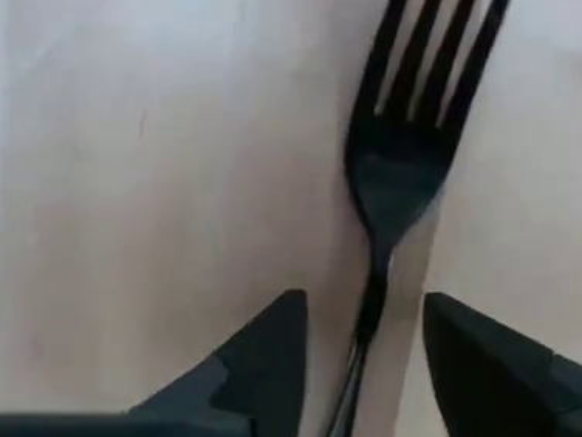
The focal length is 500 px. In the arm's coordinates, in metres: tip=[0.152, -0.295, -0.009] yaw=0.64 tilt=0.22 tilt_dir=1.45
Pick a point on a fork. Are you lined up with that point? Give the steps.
Fork: pixel (403, 140)
Going straight down, the gripper lands at: (372, 318)
Offset right in the image ≈ 0.001 m
Offset up in the image ≈ 0.038 m
Image right, in the arm's axes = (cos(yaw), sin(yaw)) = (cos(0.64), sin(0.64)) = (0.802, 0.597)
Image up, in the arm's axes = (-sin(yaw), cos(yaw)) = (-0.597, 0.802)
Move = offset right * image right + offset up * image up = 0.001 * (0.802, 0.597) + 0.038 * (-0.597, 0.802) = (-0.022, 0.031) m
New position = tip + move = (0.152, -0.295) + (-0.022, 0.031) = (0.130, -0.264) m
Length of the move = sqrt((-0.022)^2 + 0.031^2) = 0.038 m
Lined up (within 0.02 m)? 0.038 >= 0.02, so no
